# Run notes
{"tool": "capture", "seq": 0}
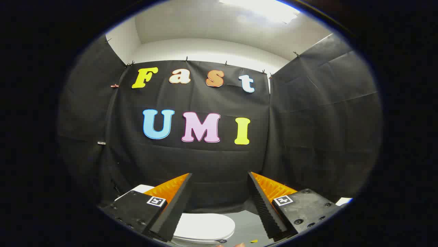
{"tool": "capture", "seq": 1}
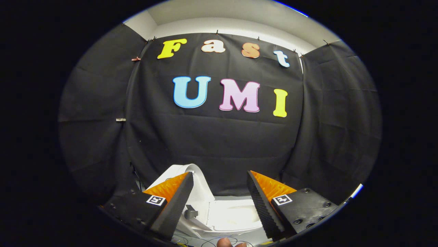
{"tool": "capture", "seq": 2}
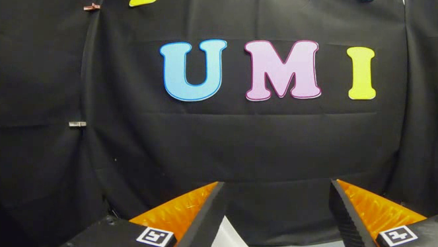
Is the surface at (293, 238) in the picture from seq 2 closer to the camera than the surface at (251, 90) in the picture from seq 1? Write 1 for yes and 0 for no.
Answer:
0
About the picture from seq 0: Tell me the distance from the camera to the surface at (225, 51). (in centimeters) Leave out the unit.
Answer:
134.4
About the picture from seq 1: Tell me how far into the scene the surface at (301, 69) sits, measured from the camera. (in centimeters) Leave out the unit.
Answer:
93.8
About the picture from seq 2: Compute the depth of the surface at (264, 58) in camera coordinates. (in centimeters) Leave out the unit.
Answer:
95.2
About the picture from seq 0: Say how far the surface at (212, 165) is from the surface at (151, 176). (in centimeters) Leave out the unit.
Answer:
62.1
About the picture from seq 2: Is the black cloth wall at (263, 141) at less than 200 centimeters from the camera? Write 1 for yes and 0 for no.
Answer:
1
